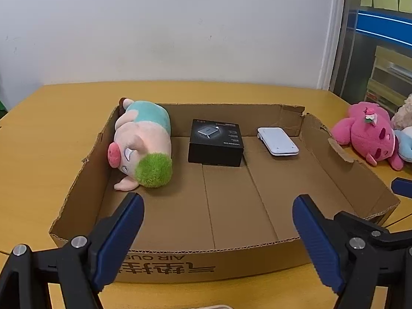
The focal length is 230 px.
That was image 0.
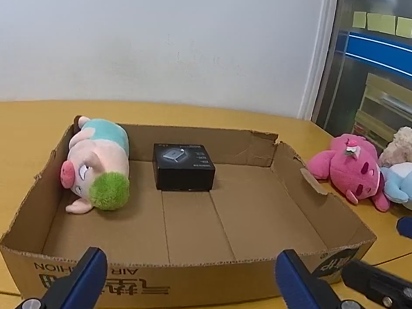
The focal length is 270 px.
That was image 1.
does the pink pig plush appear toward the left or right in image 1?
left
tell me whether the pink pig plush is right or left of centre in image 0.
right
